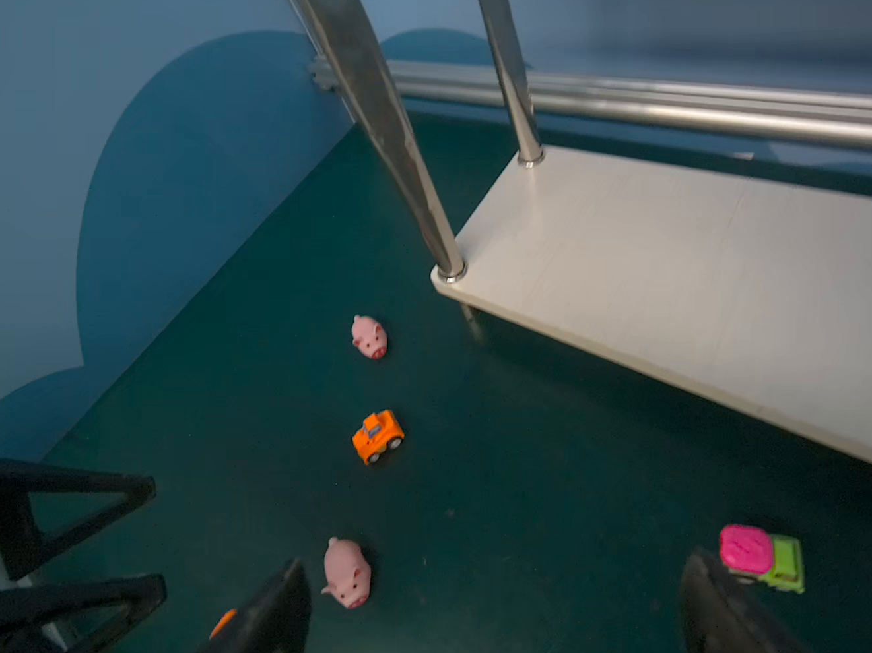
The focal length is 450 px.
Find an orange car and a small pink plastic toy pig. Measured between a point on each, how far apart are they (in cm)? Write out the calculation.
Orange car: at (381, 435), depth ≈ 40.8 cm
Small pink plastic toy pig: at (345, 561), depth ≈ 35.3 cm
Difference in the image plane ≈ 8.3 cm
Depth difference = 40.8 - 35.3 = 5.5 cm
Distance = √(difference in the image plane² + depth difference²) = √(8.3² + 5.5²) = 10.0 cm
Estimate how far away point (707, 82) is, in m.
0.454
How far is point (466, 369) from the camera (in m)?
0.451
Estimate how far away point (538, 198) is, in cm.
46.0
